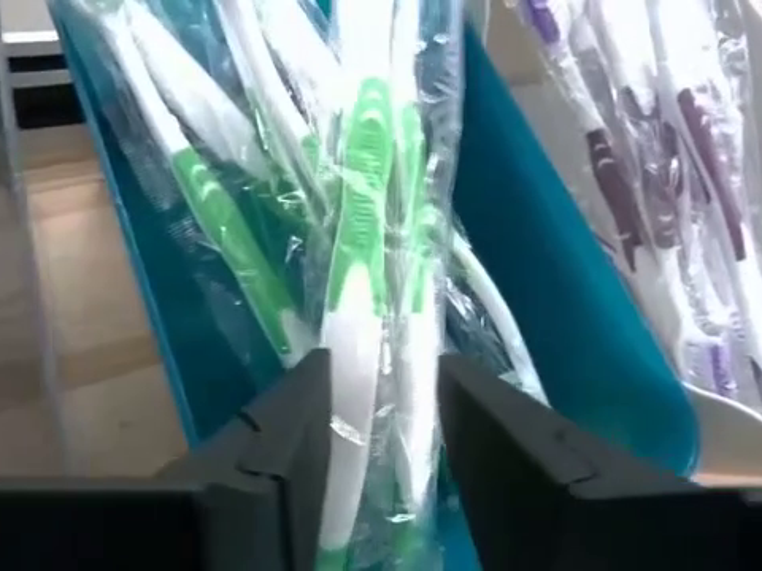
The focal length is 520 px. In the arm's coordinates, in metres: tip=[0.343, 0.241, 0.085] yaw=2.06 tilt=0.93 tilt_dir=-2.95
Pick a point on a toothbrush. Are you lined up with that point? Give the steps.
Toothbrush: pixel (354, 298)
Spot straight below the gripper: (363, 394)
Offset right in the picture ≈ -0.004 m
Offset up in the picture ≈ 0.020 m
Picture right, in the arm's axes = (cos(yaw), sin(yaw)) = (cos(2.06), sin(2.06)) = (-0.470, 0.883)
Picture up, in the arm's axes = (-sin(yaw), cos(yaw)) = (-0.883, -0.470)
Move = offset right × picture right + offset up × picture up = -0.004 × (-0.470, 0.883) + 0.020 × (-0.883, -0.470) = (-0.016, -0.013) m
Target = tip + move = (0.343, 0.241) + (-0.016, -0.013) = (0.327, 0.228) m
Length of the move = √((-0.016)² + (-0.013)²) = 0.021 m
Lined up (within 0.02 m)? 0.021 ≥ 0.02, so no
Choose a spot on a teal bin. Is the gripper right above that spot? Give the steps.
Teal bin: pixel (611, 387)
Spot straight below the gripper: (363, 394)
Offset right in the picture ≈ 0.081 m
Offset up in the picture ≈ 0.011 m
Picture right, in the arm's axes = (cos(yaw), sin(yaw)) = (cos(2.06), sin(2.06)) = (-0.470, 0.883)
Picture up, in the arm's axes = (-sin(yaw), cos(yaw)) = (-0.883, -0.470)
Move = offset right × picture right + offset up × picture up = 0.081 × (-0.470, 0.883) + 0.011 × (-0.883, -0.470) = (-0.048, 0.066) m
Target = tip + move = (0.343, 0.241) + (-0.048, 0.066) = (0.295, 0.307) m
Length of the move = √((-0.048)² + 0.066²) = 0.082 m
Lined up (within 0.02 m)? 0.082 ≥ 0.02, so no
